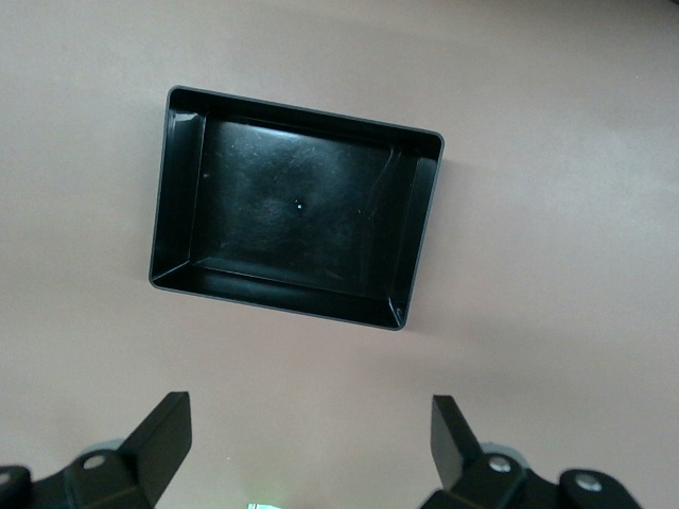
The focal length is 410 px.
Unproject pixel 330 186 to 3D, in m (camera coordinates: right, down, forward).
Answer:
(-0.016, -0.098, 0.573)

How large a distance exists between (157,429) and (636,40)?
693 mm

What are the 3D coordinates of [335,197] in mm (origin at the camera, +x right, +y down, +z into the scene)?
(-9, -82, 575)

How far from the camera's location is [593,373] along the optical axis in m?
0.607

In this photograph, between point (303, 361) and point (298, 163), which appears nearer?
point (298, 163)

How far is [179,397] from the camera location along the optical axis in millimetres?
142

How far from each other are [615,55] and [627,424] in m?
0.533

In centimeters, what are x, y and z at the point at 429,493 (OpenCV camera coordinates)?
(13.7, 37.5, 64.3)

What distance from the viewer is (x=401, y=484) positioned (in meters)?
0.642

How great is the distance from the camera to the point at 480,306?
1.957 feet

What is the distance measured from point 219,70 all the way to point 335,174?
0.693 feet

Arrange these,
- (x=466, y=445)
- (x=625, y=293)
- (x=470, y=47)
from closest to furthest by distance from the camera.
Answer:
(x=466, y=445)
(x=470, y=47)
(x=625, y=293)

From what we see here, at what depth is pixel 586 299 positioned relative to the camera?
1.940 feet

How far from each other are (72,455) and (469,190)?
737mm

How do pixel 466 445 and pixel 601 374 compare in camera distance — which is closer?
pixel 466 445

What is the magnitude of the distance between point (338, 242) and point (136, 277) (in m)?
0.303

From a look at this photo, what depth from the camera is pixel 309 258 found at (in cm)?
58.9

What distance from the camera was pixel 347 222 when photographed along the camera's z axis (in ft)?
1.904

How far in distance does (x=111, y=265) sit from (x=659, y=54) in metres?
0.810

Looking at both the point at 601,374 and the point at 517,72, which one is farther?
the point at 601,374

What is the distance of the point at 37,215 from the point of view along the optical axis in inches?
23.18

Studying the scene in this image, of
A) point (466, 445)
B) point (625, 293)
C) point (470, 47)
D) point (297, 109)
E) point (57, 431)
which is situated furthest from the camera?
point (57, 431)

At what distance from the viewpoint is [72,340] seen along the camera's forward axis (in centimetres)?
61.9
